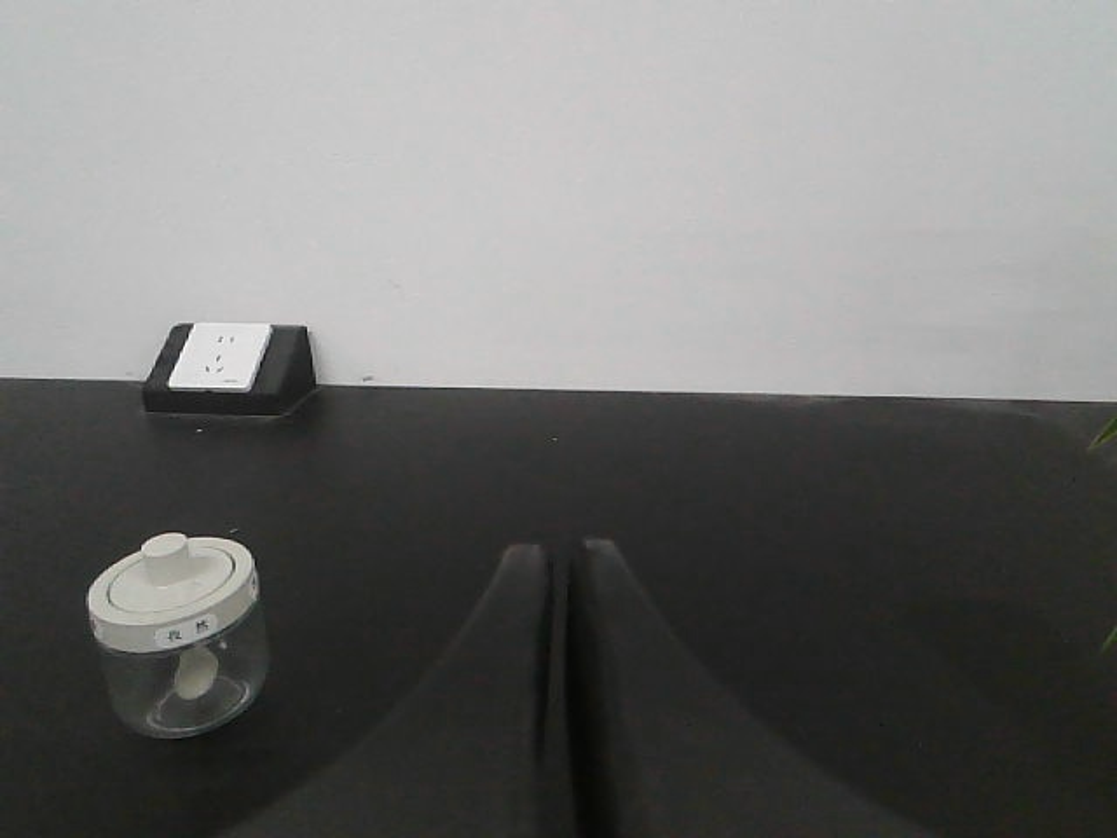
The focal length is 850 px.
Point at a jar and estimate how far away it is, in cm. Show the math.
Position in the image: (177, 634)
Edge pixels: (158, 535), (207, 733)
Apparent span = √((207 − 158)² + (733 − 535)²) = 204 px
Real span ≈ 10.7 cm
Depth = focal length × real span / apparent span = 850 × 10.7 / 204 = 44.6 cm
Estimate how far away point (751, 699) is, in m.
0.476
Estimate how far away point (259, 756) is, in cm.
44.5
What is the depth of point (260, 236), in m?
0.899
